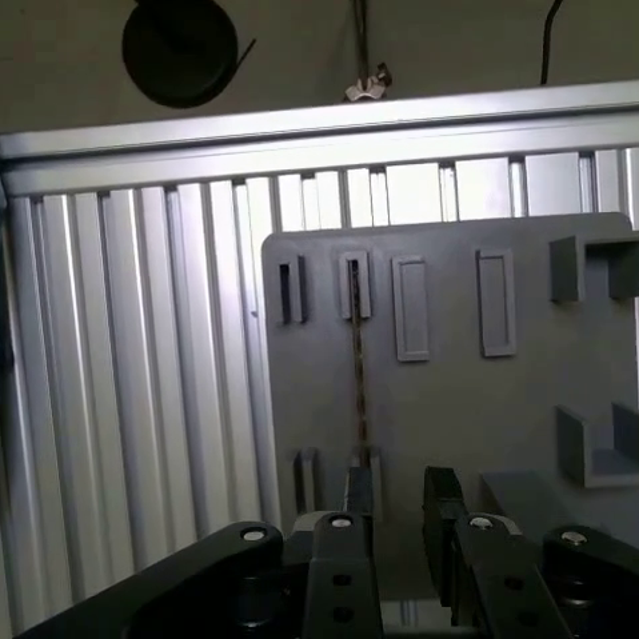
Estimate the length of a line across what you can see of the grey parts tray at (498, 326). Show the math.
True size ≈ 20.6 cm
Edges: (274, 420), (637, 396)
Size in pixels = √((637 - 274)² + (420 - 396)²) = 364 px
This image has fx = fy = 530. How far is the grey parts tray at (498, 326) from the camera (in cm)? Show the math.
Distance = focal length · true size / size in pixels = 530 · 20.6 / 364 = 30.0 cm
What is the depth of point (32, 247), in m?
0.304
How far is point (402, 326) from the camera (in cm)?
28.7
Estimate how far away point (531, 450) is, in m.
0.297
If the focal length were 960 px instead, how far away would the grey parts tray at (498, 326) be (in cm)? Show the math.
Distance = focal length · true size / size in pixels = 960 · 20.6 / 364 = 54.3 cm
